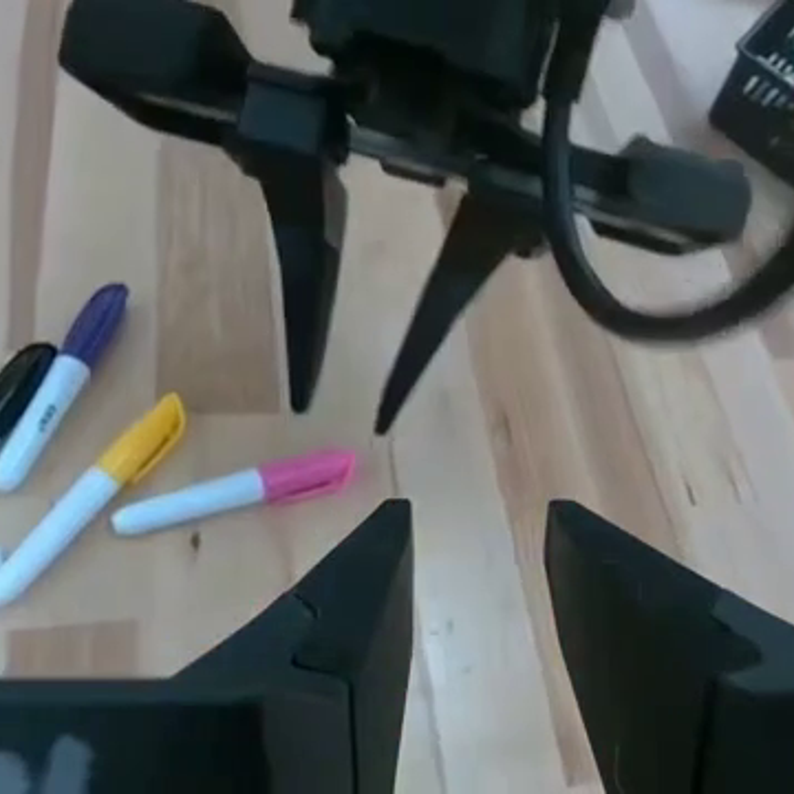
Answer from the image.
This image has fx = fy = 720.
Relative to the gripper, the pink-capped marker seen at 312,475 is on the left.
Distance from the claw tips to the purple marker seen at 95,323 is estimated at 0.21 m.
Along the tool axis, the pink-capped marker seen at 312,475 sits beyond the tool tip by 0.14 m.
The gap from the gripper tips to the yellow-capped marker seen at 146,442 is around 0.17 m.
